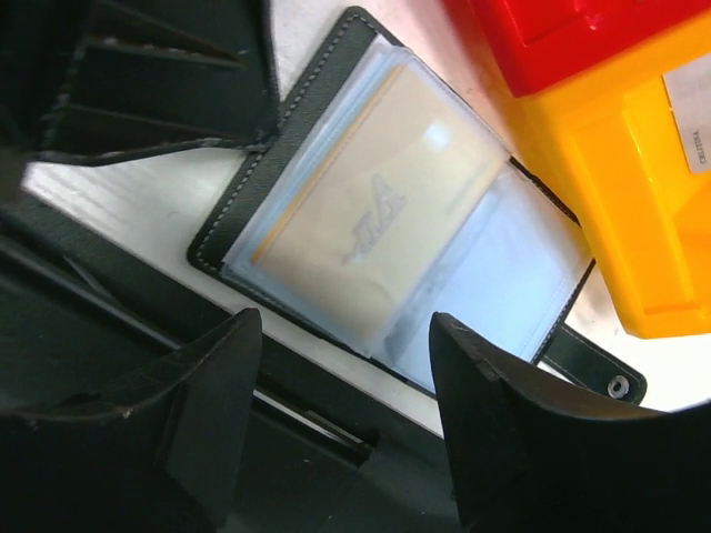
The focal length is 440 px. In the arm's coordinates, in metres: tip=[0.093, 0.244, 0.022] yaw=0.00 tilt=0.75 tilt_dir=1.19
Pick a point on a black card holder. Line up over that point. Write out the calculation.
Black card holder: pixel (603, 372)
Where the gripper would land: (336, 312)
Error right in the image ~ 0.119 m
Error up in the image ~ -0.035 m
Image right, in the arm's axes = (cos(yaw), sin(yaw)) = (cos(0.00), sin(0.00)) = (1.000, 0.000)
Image up, in the arm's axes = (-sin(yaw), cos(yaw)) = (0.000, 1.000)
Move = error right * image right + error up * image up = 0.119 * (1.000, 0.000) + (-0.035) * (0.000, 1.000) = (0.119, -0.035) m
Goal = tip + move = (0.093, 0.244) + (0.119, -0.035) = (0.212, 0.209) m
Distance to move = sqrt(0.119**2 + (-0.035)**2) = 0.124 m
Already lined up (within 0.02 m)? 0.124 >= 0.02, so no
